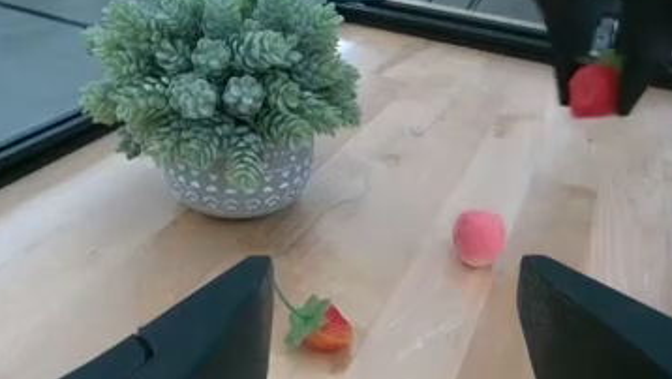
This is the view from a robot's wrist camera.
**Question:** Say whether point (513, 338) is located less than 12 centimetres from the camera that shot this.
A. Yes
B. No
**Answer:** B

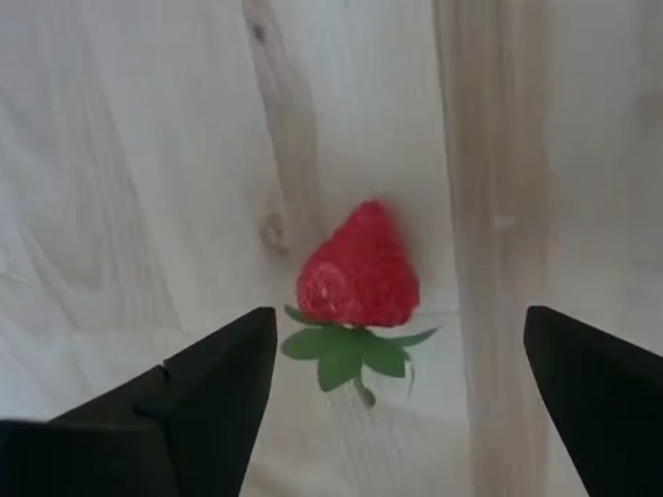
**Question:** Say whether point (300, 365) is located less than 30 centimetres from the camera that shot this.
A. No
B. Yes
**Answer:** B

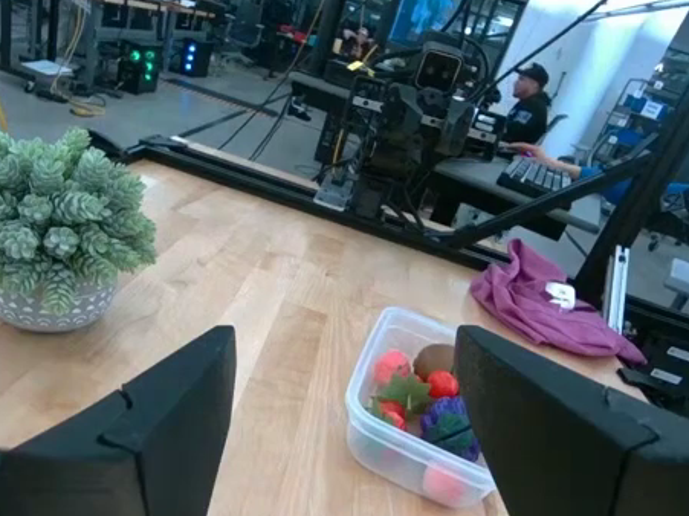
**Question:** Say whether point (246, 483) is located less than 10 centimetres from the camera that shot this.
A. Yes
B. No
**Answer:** B

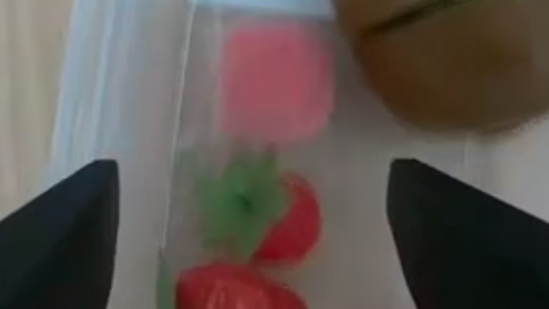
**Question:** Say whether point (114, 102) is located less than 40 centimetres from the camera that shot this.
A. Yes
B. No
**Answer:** A

